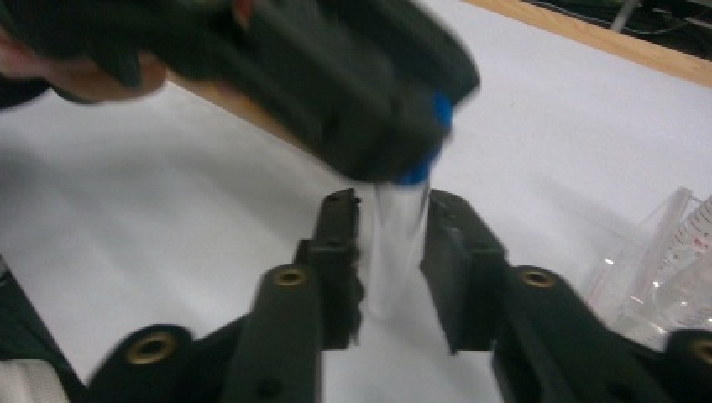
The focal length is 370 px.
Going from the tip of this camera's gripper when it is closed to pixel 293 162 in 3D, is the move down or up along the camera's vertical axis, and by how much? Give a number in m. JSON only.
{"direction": "up", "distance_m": 0.039}

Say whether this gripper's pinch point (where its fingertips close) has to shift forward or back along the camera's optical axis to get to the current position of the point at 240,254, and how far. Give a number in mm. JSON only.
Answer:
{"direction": "forward", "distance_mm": 120}

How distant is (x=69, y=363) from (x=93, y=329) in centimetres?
1.8

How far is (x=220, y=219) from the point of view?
0.248m

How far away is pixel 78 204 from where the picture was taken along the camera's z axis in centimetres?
25.5

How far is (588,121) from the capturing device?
31.1cm

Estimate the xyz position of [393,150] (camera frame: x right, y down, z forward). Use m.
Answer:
(0.007, -0.009, 0.065)

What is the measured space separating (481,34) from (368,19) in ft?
1.235

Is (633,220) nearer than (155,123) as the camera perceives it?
Yes

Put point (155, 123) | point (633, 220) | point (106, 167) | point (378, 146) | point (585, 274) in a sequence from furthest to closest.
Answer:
1. point (155, 123)
2. point (106, 167)
3. point (633, 220)
4. point (585, 274)
5. point (378, 146)

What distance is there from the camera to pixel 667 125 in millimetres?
308

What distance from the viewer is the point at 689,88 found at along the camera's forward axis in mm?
338

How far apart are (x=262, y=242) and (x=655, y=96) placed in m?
0.370

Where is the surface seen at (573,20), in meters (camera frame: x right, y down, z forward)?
(0.276, -0.229, 0.456)

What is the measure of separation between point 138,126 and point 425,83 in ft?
0.991

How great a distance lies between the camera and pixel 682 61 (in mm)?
401

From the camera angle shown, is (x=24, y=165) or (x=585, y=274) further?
(x=24, y=165)

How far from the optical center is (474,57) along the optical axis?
1.212 ft

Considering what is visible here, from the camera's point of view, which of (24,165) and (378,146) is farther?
(24,165)

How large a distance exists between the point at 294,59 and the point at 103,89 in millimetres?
95

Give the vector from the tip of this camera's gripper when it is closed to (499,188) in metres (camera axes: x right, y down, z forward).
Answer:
(0.097, -0.018, 0.153)

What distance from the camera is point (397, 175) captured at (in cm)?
7.1

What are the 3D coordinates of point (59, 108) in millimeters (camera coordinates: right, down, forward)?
(-260, -83, 319)

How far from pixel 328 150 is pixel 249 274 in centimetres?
17.4

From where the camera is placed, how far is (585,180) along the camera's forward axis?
27.1 centimetres

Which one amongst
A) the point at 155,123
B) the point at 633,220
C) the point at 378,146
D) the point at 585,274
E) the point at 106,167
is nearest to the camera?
the point at 378,146

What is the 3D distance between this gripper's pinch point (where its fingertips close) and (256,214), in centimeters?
15.9
